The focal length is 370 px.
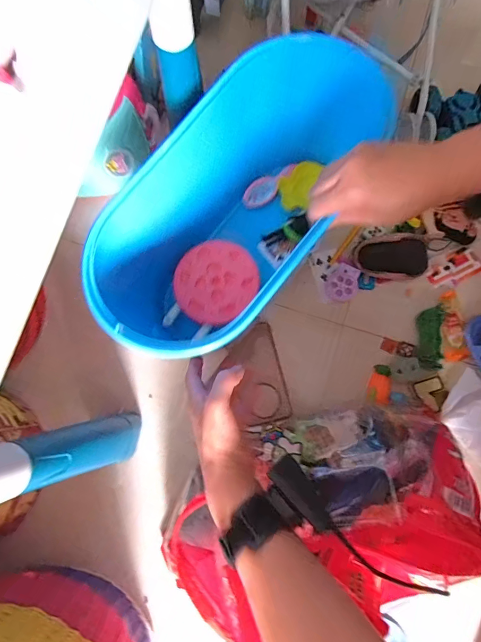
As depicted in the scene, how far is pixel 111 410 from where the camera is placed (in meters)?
0.630

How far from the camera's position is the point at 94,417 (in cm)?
61.7

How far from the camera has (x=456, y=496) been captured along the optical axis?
1.238 ft

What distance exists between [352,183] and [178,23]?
0.234m

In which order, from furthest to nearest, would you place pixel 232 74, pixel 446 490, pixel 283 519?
pixel 232 74
pixel 446 490
pixel 283 519

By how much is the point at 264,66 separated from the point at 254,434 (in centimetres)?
47.2

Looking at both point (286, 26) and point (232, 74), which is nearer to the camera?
point (232, 74)

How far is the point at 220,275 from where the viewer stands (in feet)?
1.751

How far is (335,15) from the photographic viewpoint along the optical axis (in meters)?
0.660

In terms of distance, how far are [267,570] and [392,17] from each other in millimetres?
855

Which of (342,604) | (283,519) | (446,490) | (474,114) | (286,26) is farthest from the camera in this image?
(474,114)

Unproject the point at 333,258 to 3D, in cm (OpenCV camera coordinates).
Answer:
(16.7, -11.2, 67.3)

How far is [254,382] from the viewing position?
2.044ft

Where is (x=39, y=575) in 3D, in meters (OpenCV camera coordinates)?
(-0.256, 0.324, 0.470)

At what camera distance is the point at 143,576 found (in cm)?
57.8

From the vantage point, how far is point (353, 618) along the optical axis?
0.873 ft

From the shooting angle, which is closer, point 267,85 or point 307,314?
point 267,85

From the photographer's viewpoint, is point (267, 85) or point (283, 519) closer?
point (283, 519)

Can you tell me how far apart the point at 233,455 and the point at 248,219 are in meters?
0.376

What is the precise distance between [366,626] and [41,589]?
404 millimetres

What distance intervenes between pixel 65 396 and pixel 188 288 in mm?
283

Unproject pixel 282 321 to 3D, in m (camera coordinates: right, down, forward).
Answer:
(0.073, 0.000, 0.649)

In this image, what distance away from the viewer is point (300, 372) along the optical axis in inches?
25.10
